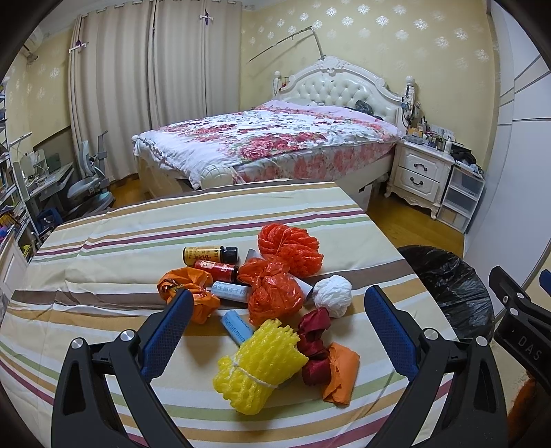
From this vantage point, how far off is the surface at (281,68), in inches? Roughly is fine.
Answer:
I'd say 92 inches.
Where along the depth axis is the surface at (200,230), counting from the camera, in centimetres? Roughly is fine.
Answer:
Roughly 32 centimetres from the viewpoint.
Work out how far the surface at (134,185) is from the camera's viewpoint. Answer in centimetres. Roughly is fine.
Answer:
That's 212 centimetres.
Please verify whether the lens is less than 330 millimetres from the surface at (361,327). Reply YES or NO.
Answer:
YES
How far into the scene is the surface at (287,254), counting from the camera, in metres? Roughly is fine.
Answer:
Close to 0.22 metres.
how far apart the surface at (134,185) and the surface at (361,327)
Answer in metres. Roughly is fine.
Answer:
I'd say 2.76 metres.
